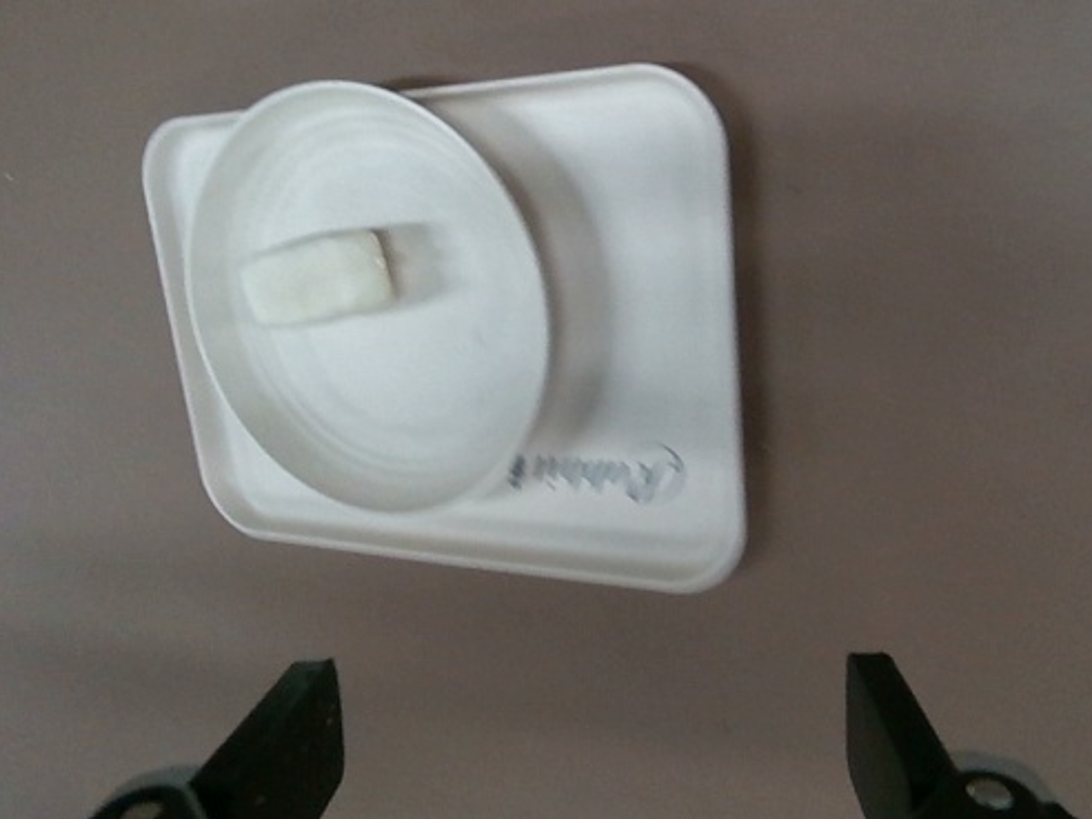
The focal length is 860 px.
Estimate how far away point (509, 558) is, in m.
0.42
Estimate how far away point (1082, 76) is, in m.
0.29
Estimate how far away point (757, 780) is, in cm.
40.3
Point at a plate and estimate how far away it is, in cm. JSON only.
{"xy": [396, 409], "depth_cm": 42.4}
